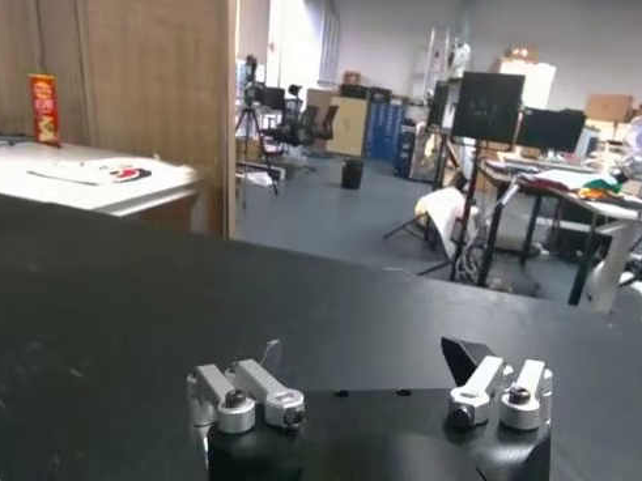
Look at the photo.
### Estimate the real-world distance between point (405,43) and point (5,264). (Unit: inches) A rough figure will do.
Somewhere around 287 inches.

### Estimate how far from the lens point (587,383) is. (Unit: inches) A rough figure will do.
Point (587,383) sits about 16 inches away.

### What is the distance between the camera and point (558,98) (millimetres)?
It's 6597 millimetres away.

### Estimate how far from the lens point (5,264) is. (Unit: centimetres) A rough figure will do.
55 centimetres, roughly.

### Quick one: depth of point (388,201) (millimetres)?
The depth is 4990 millimetres.

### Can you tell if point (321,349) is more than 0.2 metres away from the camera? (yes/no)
yes

